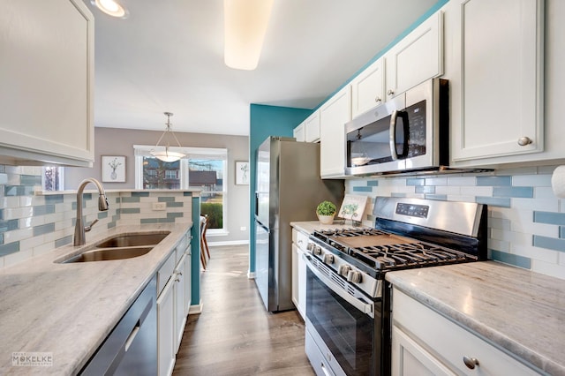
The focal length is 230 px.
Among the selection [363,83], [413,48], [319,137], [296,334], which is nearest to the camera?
[413,48]

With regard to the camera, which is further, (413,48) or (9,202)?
(413,48)

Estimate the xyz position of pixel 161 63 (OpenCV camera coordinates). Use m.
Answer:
(-1.16, -1.19, 2.19)

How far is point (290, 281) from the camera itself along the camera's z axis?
232cm

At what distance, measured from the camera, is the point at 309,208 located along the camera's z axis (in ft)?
7.82

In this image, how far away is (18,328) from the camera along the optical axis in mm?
589

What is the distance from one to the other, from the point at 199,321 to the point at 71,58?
2.16 m

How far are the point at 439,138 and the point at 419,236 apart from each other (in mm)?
663

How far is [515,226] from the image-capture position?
106cm

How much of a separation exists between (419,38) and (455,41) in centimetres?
23

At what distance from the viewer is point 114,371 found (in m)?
0.70

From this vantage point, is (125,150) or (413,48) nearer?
(413,48)

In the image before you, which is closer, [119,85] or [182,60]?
[182,60]

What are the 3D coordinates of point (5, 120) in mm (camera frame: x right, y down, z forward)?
(-787, -192, 653)

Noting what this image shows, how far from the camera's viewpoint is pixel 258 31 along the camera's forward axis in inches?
56.4

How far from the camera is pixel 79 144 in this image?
1005mm

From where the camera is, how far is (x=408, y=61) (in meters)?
1.29

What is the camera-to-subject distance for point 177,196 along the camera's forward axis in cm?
227

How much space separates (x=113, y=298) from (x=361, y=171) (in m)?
1.51

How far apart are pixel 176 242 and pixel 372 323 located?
1244mm

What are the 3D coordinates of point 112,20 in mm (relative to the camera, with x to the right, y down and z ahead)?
(-1208, -1189, 1633)

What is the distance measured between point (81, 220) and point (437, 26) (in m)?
2.24

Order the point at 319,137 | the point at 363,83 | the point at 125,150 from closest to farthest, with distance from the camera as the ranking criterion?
1. the point at 363,83
2. the point at 319,137
3. the point at 125,150
